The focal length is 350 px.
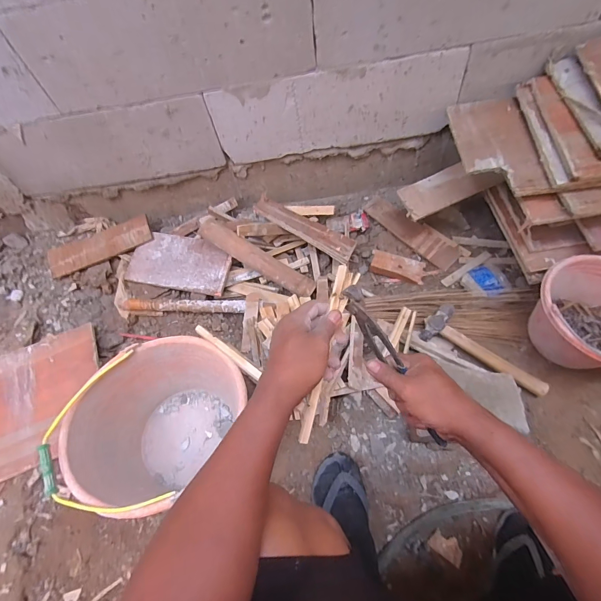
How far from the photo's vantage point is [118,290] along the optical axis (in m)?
1.039

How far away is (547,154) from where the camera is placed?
0.741m

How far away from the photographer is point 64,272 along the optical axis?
42.69 inches

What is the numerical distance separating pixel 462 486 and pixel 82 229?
1303 millimetres

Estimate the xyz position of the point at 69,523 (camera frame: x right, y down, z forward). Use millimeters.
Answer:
(-481, 464, 726)

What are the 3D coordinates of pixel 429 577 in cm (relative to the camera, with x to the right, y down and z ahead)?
(24.9, 53.4, 67.4)

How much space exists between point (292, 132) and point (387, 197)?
14.93 inches

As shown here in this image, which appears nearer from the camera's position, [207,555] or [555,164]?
[207,555]

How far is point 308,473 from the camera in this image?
2.503ft

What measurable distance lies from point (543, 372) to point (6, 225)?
5.291 ft

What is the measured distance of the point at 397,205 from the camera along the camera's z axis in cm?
111.7

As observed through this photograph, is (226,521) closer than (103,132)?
Yes

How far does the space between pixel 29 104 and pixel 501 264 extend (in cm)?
128.0

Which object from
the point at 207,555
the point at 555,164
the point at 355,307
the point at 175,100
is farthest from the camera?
the point at 175,100

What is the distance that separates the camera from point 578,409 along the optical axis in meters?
0.779

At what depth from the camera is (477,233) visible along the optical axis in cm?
109.3

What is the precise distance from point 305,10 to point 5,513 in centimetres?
122.7

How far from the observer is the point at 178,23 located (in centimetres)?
71.7

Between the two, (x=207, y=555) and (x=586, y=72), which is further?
(x=586, y=72)

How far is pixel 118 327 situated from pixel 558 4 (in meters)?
1.306

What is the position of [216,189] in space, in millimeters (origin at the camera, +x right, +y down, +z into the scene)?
(-265, -349, 1101)

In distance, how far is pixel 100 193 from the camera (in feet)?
3.516

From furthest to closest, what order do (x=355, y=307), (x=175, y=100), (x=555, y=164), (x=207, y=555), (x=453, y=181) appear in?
(x=453, y=181), (x=175, y=100), (x=555, y=164), (x=355, y=307), (x=207, y=555)
